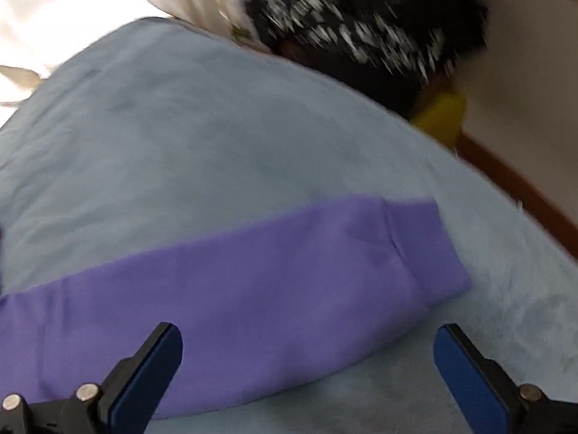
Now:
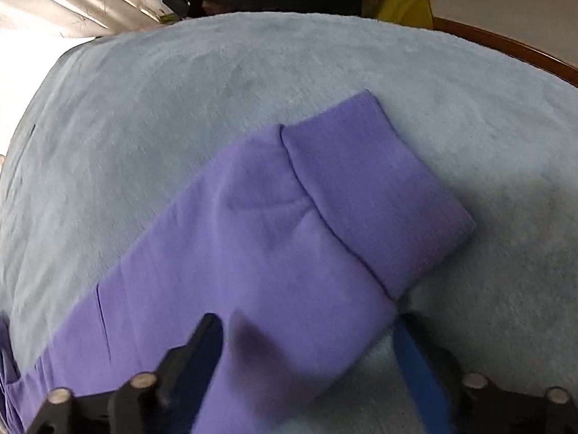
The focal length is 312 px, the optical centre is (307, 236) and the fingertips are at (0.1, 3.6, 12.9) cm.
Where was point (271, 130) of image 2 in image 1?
[376, 198]
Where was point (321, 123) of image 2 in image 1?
[406, 207]
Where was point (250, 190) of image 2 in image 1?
[364, 230]
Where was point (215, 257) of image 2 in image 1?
[327, 260]
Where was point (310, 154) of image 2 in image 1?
[399, 224]
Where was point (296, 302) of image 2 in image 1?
[384, 298]
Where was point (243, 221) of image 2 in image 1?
[359, 246]
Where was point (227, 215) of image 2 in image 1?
[345, 239]
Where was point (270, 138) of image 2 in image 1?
[376, 204]
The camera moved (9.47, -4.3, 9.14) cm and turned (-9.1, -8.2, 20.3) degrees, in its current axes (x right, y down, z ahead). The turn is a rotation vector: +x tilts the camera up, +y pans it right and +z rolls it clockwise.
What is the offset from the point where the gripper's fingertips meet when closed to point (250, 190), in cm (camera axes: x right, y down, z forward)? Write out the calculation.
In image 1: (364, 230)
Lens distortion: small
With the camera's turn undone = (364, 230) rotated by (9.1, 8.2, -20.3) degrees = (398, 151)
Shift in x = 398 - 250 = 148 px
Pixels from centre = 398 - 307 = 91 px
Depth = (focal length * move right - pixels from centre * move ahead) / shift = (312 * 9.47 - 91 * 9.14) / 148 = (2954.64 - 831.74) / 148 = 2122.9 / 148 = 14.3 cm
Right of the camera = (x - centre x) * depth / focal length = (250 - 307) * 14.3 / 312 = -2.6 cm
Down from the camera = (y - centre y) * depth / focal length = (190 - 236) * 14.3 / 312 = -2.1 cm
From the fingertips = (right, down, depth) - fingertips = (-2.6, -2.1, 14.3) - (0.1, 3.6, 12.9) = (-2.7, -5.7, 1.4) cm
Between the fingers? no
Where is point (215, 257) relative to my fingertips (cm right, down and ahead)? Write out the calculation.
In image 1: (327, 260)
Lens distortion: small
With the camera's turn undone = (327, 260) rotated by (9.1, 8.2, -20.3) degrees = (370, 195)
Shift in x = 370 - 215 = 155 px
Pixels from centre = 370 - 307 = 63 px
Depth = (focal length * move right - pixels from centre * move ahead) / shift = (312 * 9.47 - 63 * 9.14) / 155 = (2954.64 - 575.82) / 155 = 2378.82 / 155 = 15.3 cm
Right of the camera ≈ -4.7 cm
Down from the camera ≈ 1.1 cm
From the fingertips = (right, down, depth) - fingertips = (-4.7, 1.1, 15.3) - (0.1, 3.6, 12.9) = (-4.8, -2.5, 2.4) cm
Between the fingers? no
